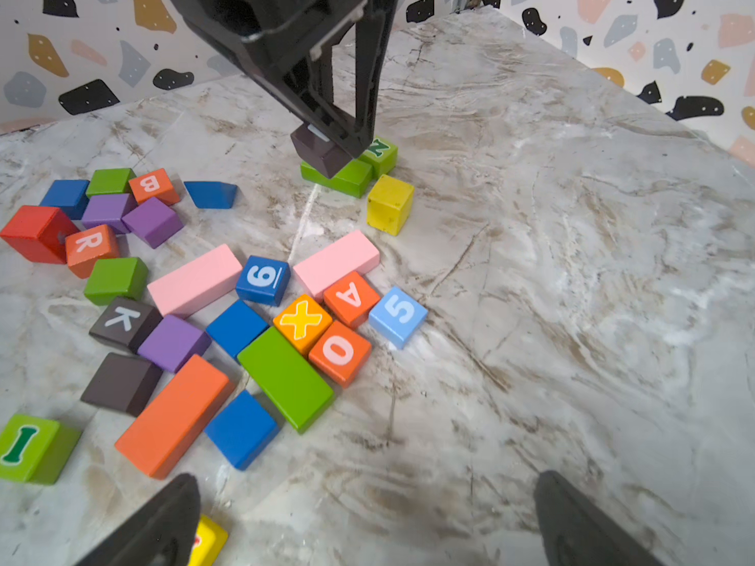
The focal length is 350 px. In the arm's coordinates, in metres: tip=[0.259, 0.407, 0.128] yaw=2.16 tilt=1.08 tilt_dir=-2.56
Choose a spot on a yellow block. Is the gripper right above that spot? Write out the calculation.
Yellow block: at (210, 536)
Spot straight below the gripper: (367, 523)
Error right in the picture ≈ -0.075 m
Error up in the picture ≈ -0.006 m
Picture right, in the arm's axes = (cos(yaw), sin(yaw)) = (cos(2.16), sin(2.16)) = (-0.556, 0.831)
Picture up, in the arm's axes = (-sin(yaw), cos(yaw)) = (-0.831, -0.556)
Move = error right × picture right + error up × picture up = -0.075 × (-0.556, 0.831) + (-0.006) × (-0.831, -0.556) = (0.047, -0.059) m
Goal = tip + move = (0.259, 0.407) + (0.047, -0.059) = (0.306, 0.348) m
Distance to move = √(0.047² + (-0.059)²) = 0.075 m
Lined up (within 0.02 m)? 0.075 ≥ 0.02, so no
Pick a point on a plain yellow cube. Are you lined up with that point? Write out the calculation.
Plain yellow cube: at (391, 195)
Spot straight below the gripper: (367, 523)
Error right in the picture ≈ 0.016 m
Error up in the picture ≈ 0.202 m
Picture right, in the arm's axes = (cos(yaw), sin(yaw)) = (cos(2.16), sin(2.16)) = (-0.556, 0.831)
Picture up, in the arm's axes = (-sin(yaw), cos(yaw)) = (-0.831, -0.556)
Move = error right × picture right + error up × picture up = 0.016 × (-0.556, 0.831) + 0.202 × (-0.831, -0.556) = (-0.177, -0.099) m
Goal = tip + move = (0.259, 0.407) + (-0.177, -0.099) = (0.082, 0.308) m
Distance to move = √((-0.177)² + (-0.099)²) = 0.203 m
Lined up (within 0.02 m)? 0.203 ≥ 0.02, so no
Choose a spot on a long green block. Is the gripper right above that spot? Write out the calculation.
Long green block: at (278, 368)
Spot straight below the gripper: (367, 523)
Error right in the picture ≈ -0.055 m
Error up in the picture ≈ 0.074 m
Picture right, in the arm's axes = (cos(yaw), sin(yaw)) = (cos(2.16), sin(2.16)) = (-0.556, 0.831)
Picture up, in the arm's axes = (-sin(yaw), cos(yaw)) = (-0.831, -0.556)
Move = error right × picture right + error up × picture up = -0.055 × (-0.556, 0.831) + 0.074 × (-0.831, -0.556) = (-0.031, -0.087) m
Goal = tip + move = (0.259, 0.407) + (-0.031, -0.087) = (0.228, 0.320) m
Distance to move = √((-0.031)² + (-0.087)²) = 0.092 m
Lined up (within 0.02 m)? 0.092 ≥ 0.02, so no
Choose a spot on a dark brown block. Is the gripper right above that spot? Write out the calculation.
Dark brown block: at (125, 381)
Spot straight below the gripper: (367, 523)
Error right in the picture ≈ -0.144 m
Error up in the picture ≈ 0.065 m
Picture right, in the arm's axes = (cos(yaw), sin(yaw)) = (cos(2.16), sin(2.16)) = (-0.556, 0.831)
Picture up, in the arm's axes = (-sin(yaw), cos(yaw)) = (-0.831, -0.556)
Move = error right × picture right + error up × picture up = -0.144 × (-0.556, 0.831) + 0.065 × (-0.831, -0.556) = (0.026, -0.156) m
Goal = tip + move = (0.259, 0.407) + (0.026, -0.156) = (0.285, 0.251) m
Distance to move = √(0.026² + (-0.156)²) = 0.158 m
Lined up (within 0.02 m)? 0.158 ≥ 0.02, so no
